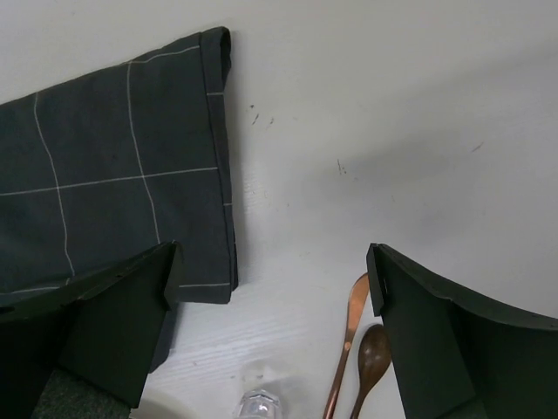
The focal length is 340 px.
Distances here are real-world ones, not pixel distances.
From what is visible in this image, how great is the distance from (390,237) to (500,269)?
0.107m

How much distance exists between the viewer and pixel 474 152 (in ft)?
0.987

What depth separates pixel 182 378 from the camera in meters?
0.329

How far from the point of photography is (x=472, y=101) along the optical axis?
0.296 m

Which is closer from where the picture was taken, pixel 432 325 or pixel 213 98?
pixel 432 325

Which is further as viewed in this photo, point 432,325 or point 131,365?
point 131,365

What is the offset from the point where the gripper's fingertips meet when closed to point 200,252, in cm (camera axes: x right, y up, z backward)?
(-6.6, -1.9, -13.7)

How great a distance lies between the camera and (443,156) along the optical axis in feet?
0.990

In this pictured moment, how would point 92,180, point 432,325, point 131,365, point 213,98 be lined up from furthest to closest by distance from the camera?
point 92,180, point 213,98, point 131,365, point 432,325

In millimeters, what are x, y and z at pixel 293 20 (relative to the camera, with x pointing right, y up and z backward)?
(6, 160, -292)

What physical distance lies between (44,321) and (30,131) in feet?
0.994

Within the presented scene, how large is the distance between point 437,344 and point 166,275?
0.102m

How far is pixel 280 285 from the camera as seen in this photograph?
1.040ft

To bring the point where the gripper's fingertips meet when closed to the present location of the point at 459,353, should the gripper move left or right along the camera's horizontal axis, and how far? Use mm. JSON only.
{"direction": "right", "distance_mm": 44}

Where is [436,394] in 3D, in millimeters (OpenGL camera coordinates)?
(38, -47, -86)

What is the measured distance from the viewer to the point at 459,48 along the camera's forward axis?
0.292m

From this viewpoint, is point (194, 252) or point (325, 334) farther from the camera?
point (325, 334)

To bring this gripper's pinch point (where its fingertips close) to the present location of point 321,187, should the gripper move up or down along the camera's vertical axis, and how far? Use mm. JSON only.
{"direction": "up", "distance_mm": 37}

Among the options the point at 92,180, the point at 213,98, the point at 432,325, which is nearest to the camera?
the point at 432,325

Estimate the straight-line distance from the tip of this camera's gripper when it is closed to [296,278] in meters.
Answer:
0.174

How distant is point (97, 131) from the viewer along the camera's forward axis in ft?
0.980

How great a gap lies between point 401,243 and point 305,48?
0.192 meters

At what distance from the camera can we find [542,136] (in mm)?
298

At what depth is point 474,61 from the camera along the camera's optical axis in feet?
0.961

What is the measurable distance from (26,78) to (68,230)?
13.9 centimetres

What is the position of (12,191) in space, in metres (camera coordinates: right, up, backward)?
(-0.250, 0.014, -0.308)

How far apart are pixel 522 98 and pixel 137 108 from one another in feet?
1.100
